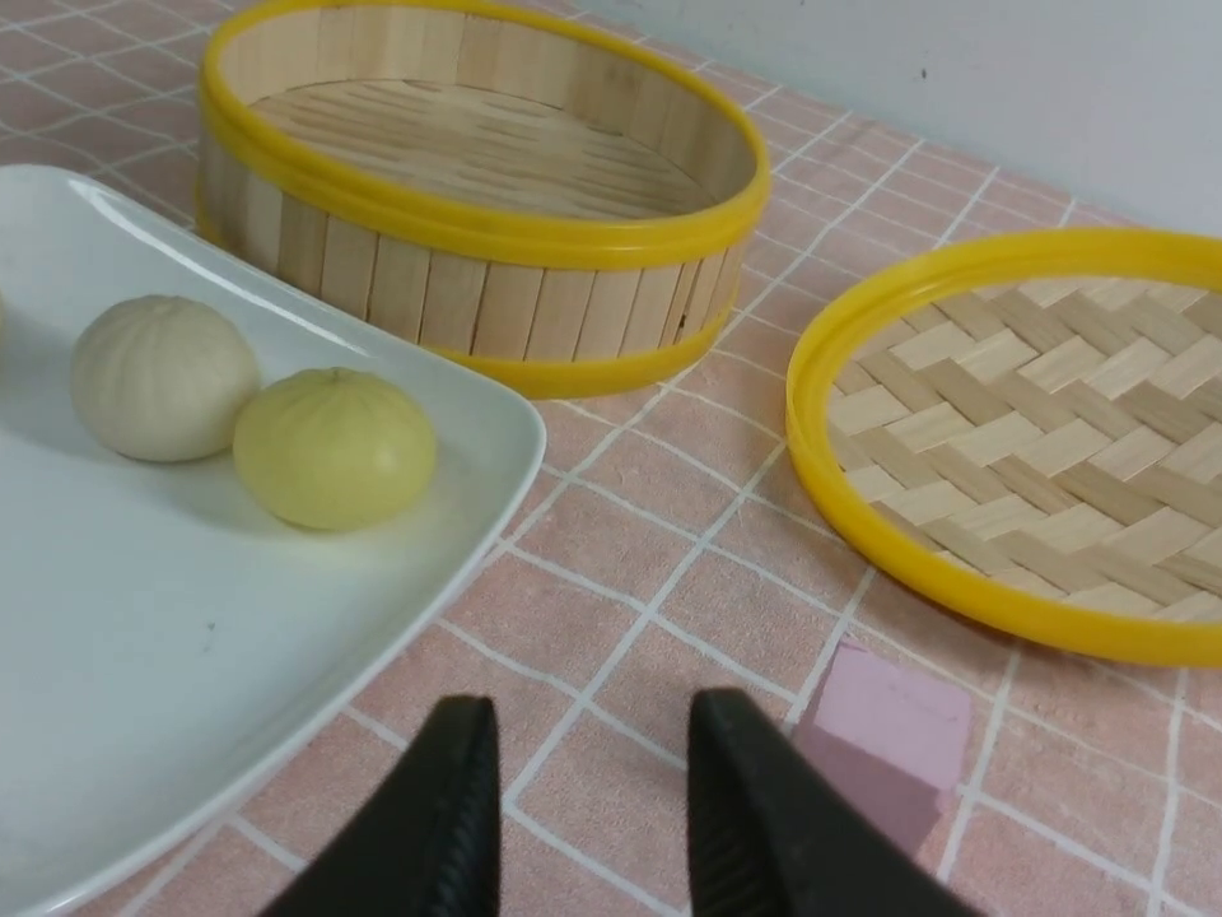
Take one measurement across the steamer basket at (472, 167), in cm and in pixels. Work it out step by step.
Real span ≈ 22.0 cm
Edges: (207, 49), (734, 290)
Apparent span = √((734 − 207)² + (290 − 49)²) = 579 px
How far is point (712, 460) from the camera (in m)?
0.401
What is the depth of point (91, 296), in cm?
40.0
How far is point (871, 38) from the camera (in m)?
0.726
